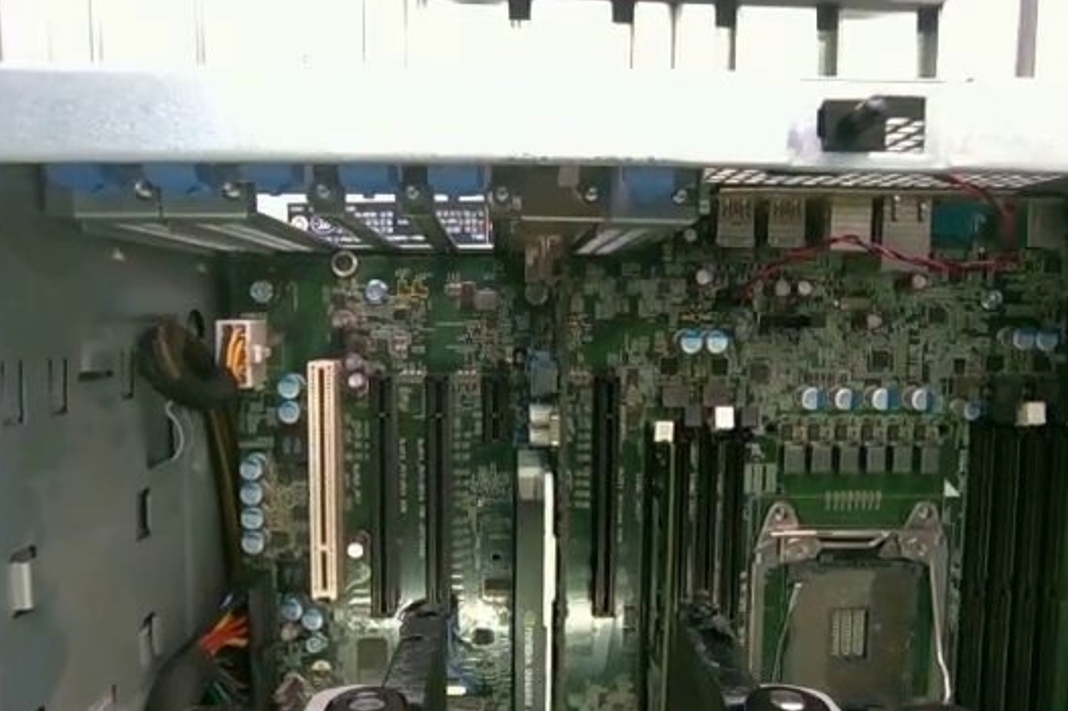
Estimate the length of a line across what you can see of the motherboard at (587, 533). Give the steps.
Physical size ~ 30.5 cm
Endpoints: (259, 569), (1063, 481)
Apparent size = sqrt((1063 - 259)**2 + (569 - 481)**2) = 809 px
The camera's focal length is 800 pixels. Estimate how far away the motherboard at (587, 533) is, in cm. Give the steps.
Depth = focal length * physical size / apparent size = 800 * 30.5 / 809 = 30.2 cm
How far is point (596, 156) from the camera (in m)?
0.142
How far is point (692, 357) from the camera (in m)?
0.296
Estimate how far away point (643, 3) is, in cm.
30.4
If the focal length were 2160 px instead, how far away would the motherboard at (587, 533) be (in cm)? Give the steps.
Depth = focal length * physical size / apparent size = 2160 * 30.5 / 809 = 81.4 cm
